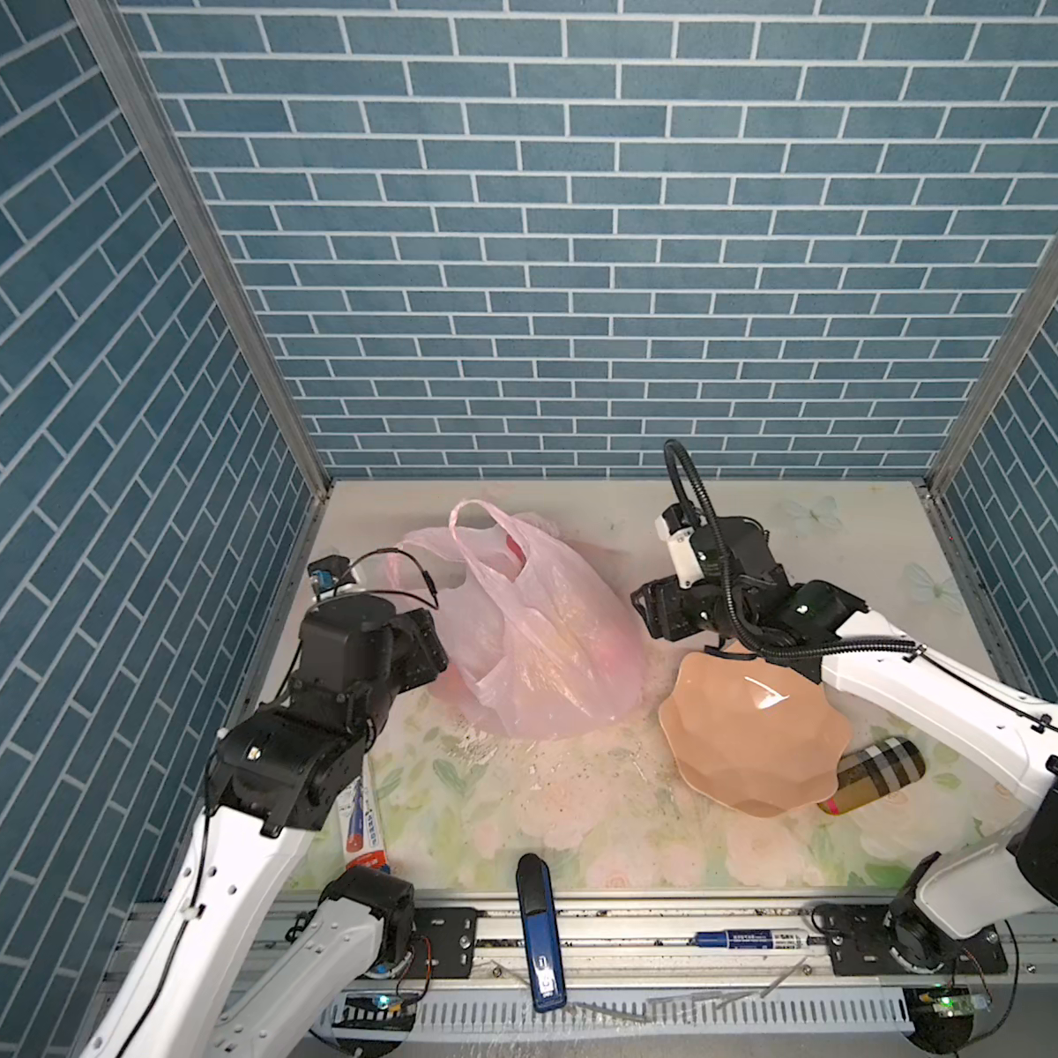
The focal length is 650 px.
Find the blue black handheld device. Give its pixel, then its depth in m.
(534, 888), 0.774 m
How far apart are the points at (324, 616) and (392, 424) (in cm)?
75.2
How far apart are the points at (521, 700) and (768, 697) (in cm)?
36.3
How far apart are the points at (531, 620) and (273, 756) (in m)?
0.419
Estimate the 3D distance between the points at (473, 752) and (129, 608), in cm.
45.6
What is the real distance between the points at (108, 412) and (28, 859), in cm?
46.5
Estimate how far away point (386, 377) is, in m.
1.094
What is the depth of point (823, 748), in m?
0.897
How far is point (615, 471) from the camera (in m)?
1.263
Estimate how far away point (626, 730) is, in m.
0.924
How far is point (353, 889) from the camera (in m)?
0.660
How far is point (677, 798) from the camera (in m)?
0.861
